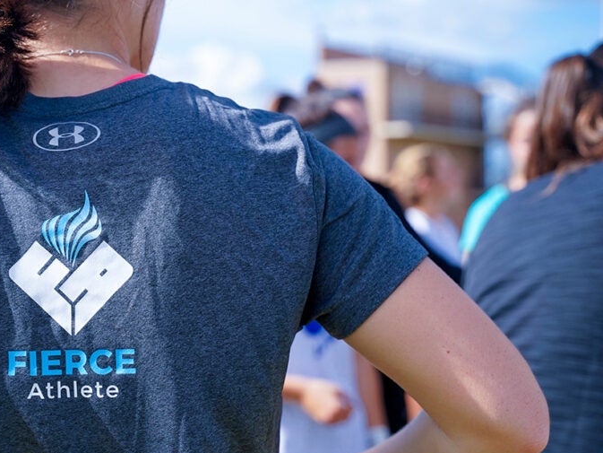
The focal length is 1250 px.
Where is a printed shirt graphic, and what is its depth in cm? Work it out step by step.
Pixel: (63, 273)
Opposite edges: (61, 326), (85, 192)
Span in the image = sqrt((85 - 61)**2 + (326 - 192)**2) = 136 px
True span ~ 11.1 cm
Depth = focal length * true span / span in the image = 1250 * 11.1 / 136 = 102.0 cm
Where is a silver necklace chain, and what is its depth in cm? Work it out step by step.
Pixel: (79, 52)
Opposite edges: (31, 56), (125, 63)
Span in the image = sqrt((125 - 31)**2 + (63 - 56)**2) = 94 px
True span ~ 8.3 cm
Depth = focal length * true span / span in the image = 1250 * 8.3 / 94 = 110.4 cm
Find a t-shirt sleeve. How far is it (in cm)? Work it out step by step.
Pixel: (354, 247)
Opposite edges: (331, 152), (359, 324)
Span in the image = sqrt((359 - 331)**2 + (324 - 152)**2) = 174 px
True span ~ 14.4 cm
Depth = focal length * true span / span in the image = 1250 * 14.4 / 174 = 103.4 cm
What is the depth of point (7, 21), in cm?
106.5
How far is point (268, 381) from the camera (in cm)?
102.7
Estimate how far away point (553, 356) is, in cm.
158.7
